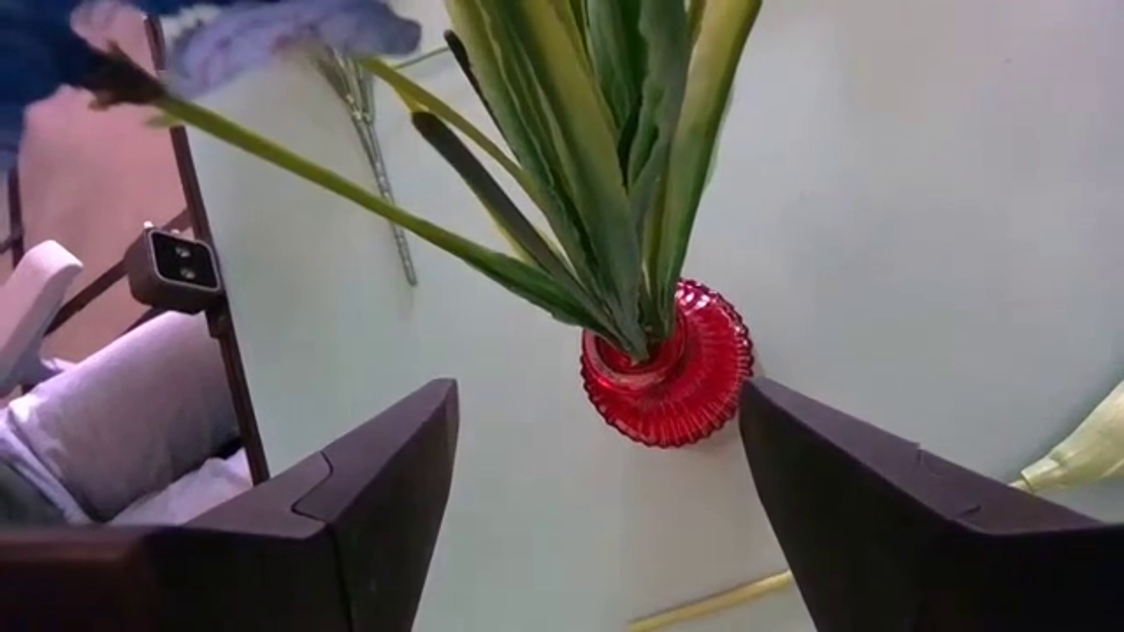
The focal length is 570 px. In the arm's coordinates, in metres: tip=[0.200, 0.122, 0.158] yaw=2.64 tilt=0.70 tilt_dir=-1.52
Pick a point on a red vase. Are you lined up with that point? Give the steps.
Red vase: at (664, 397)
Spot straight below the gripper: (691, 421)
Gap right in the picture ≈ -0.006 m
Gap up in the picture ≈ 0.007 m
Picture right, in the arm's axes = (cos(yaw), sin(yaw)) = (cos(2.64), sin(2.64)) = (-0.877, 0.481)
Picture up, in the arm's axes = (-sin(yaw), cos(yaw)) = (-0.481, -0.877)
Move = gap right × picture right + gap up × picture up = -0.006 × (-0.877, 0.481) + 0.007 × (-0.481, -0.877) = (0.002, -0.009) m
Goal = tip + move = (0.200, 0.122) + (0.002, -0.009) = (0.202, 0.113) m
Distance to move = √(0.002² + (-0.009)²) = 0.009 m
Lined up (within 0.02 m)? 0.009 < 0.02, so yes
